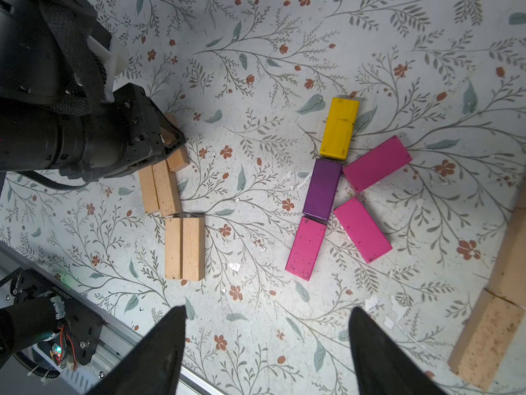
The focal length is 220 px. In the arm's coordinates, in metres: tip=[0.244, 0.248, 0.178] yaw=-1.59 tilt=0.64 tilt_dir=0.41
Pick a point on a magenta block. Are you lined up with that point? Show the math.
Magenta block: at (305, 249)
Spot straight below the gripper: (311, 259)
Offset right in the picture ≈ -0.006 m
Offset up in the picture ≈ 0.010 m
Picture right, in the arm's axes = (cos(yaw), sin(yaw)) = (cos(-1.59), sin(-1.59)) = (-0.019, -1.000)
Picture up, in the arm's axes = (-sin(yaw), cos(yaw)) = (1.000, -0.019)
Move = offset right * picture right + offset up * picture up = -0.006 * (-0.019, -1.000) + 0.010 * (1.000, -0.019) = (0.010, 0.006) m
New position = tip + move = (0.244, 0.248) + (0.010, 0.006) = (0.254, 0.254) m
Length of the move = sqrt(0.010^2 + 0.006^2) = 0.012 m
Lined up (within 0.02 m)? 0.012 < 0.02, so yes
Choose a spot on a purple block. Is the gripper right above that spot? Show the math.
Purple block: at (322, 190)
Spot straight below the gripper: (311, 259)
Offset right in the picture ≈ 0.013 m
Offset up in the picture ≈ 0.070 m
Picture right, in the arm's axes = (cos(yaw), sin(yaw)) = (cos(-1.59), sin(-1.59)) = (-0.019, -1.000)
Picture up, in the arm's axes = (-sin(yaw), cos(yaw)) = (1.000, -0.019)
Move = offset right * picture right + offset up * picture up = 0.013 * (-0.019, -1.000) + 0.070 * (1.000, -0.019) = (0.070, -0.014) m
New position = tip + move = (0.244, 0.248) + (0.070, -0.014) = (0.314, 0.234) m
Length of the move = sqrt(0.070^2 + (-0.014)^2) = 0.071 m
Lined up (within 0.02 m)? 0.071 >= 0.02, so no
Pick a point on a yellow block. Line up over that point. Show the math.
Yellow block: at (340, 129)
Spot straight below the gripper: (311, 259)
Offset right in the picture ≈ 0.032 m
Offset up in the picture ≈ 0.131 m
Picture right, in the arm's axes = (cos(yaw), sin(yaw)) = (cos(-1.59), sin(-1.59)) = (-0.019, -1.000)
Picture up, in the arm's axes = (-sin(yaw), cos(yaw)) = (1.000, -0.019)
Move = offset right * picture right + offset up * picture up = 0.032 * (-0.019, -1.000) + 0.131 * (1.000, -0.019) = (0.130, -0.034) m
New position = tip + move = (0.244, 0.248) + (0.130, -0.034) = (0.374, 0.214) m
Length of the move = sqrt(0.130^2 + (-0.034)^2) = 0.134 m
Lined up before moving (within 0.02 m)? 0.134 >= 0.02, so no
